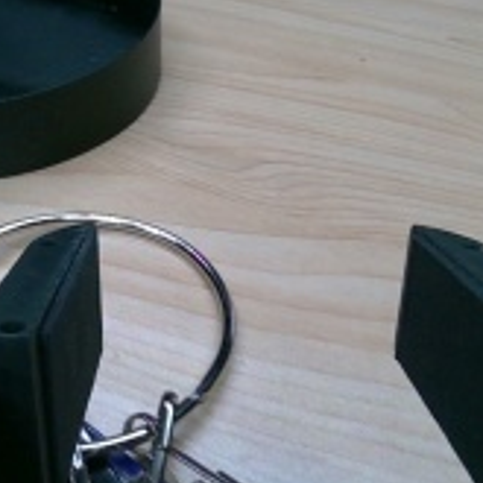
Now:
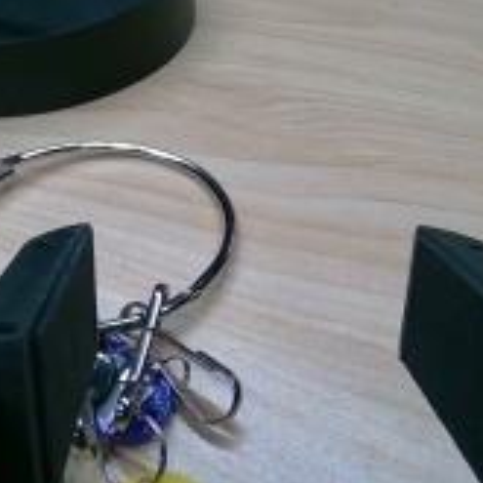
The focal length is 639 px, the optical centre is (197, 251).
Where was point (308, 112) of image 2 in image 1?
[291, 177]
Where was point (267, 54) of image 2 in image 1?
[241, 110]
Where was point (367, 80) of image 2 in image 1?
[345, 141]
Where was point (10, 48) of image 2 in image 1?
out of view
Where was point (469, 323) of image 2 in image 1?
on the gripper
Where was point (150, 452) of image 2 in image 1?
out of view
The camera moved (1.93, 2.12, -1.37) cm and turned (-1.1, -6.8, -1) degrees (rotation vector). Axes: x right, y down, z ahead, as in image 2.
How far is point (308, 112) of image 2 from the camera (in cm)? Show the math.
Same point in image 1: (291, 177)
Lens distortion: small
With the camera's turn undone = (291, 177) rotated by (1.1, 6.8, 1) degrees = (372, 165)
Parallax in x = 372 - 308 = 64 px
Pixels from centre = 372 - 197 = 175 px
Depth = (focal length * move right - pixels from centre * move ahead) / parallax = (639 * 1.93 - 175 * (-1.37)) / 64 = (1233.27 - (-239.75)) / 64 = 1473.02 / 64 = 23.0 cm
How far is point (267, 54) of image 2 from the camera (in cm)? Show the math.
Same point in image 1: (241, 110)
Lens distortion: small
With the camera's turn undone = (241, 110) rotated by (1.1, 6.8, 1) degrees = (321, 96)
Parallax in x = 321 - 267 = 54 px
Pixels from centre = 321 - 197 = 124 px
Depth = (focal length * move right - pixels from centre * move ahead) / parallax = (639 * 1.93 - 124 * (-1.37)) / 54 = (1233.27 - (-169.88)) / 54 = 1403.15 / 54 = 26.0 cm
